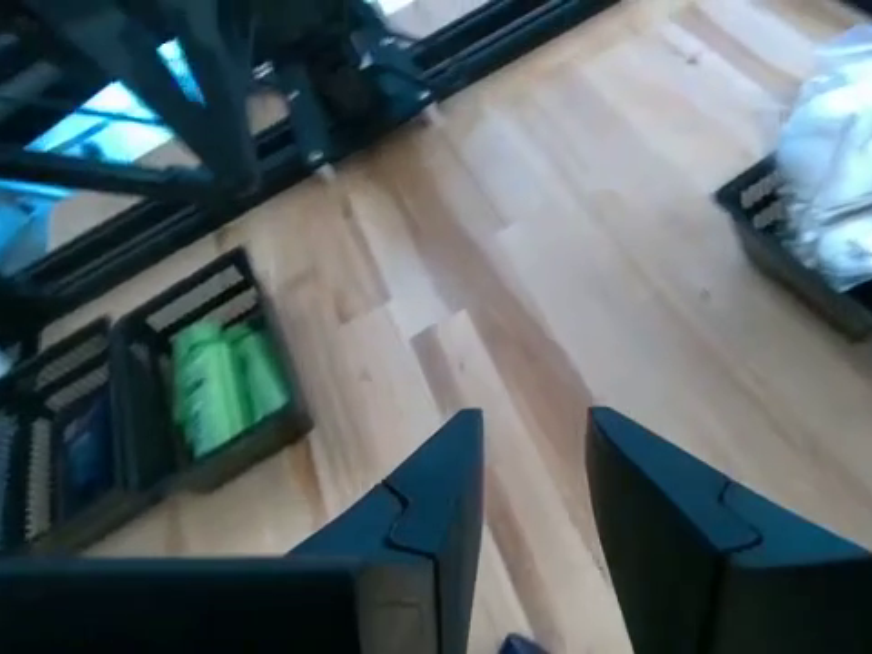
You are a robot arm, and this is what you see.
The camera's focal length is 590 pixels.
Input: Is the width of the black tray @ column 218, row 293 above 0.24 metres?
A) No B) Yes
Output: A
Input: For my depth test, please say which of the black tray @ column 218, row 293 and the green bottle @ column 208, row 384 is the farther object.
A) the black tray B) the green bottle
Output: A
